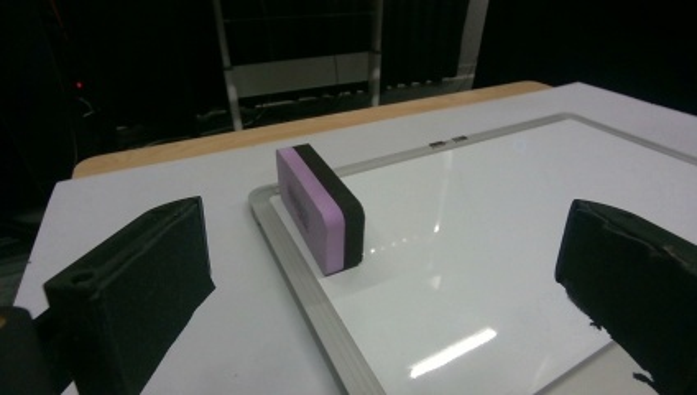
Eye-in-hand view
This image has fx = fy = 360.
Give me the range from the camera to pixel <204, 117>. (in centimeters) about 189.9 centimeters
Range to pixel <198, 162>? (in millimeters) about 394 millimeters
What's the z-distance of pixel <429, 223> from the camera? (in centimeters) about 29.3 centimeters
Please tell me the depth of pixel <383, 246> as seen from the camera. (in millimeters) about 270 millimeters
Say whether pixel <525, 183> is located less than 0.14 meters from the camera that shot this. no
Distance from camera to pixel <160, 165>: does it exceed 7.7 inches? yes
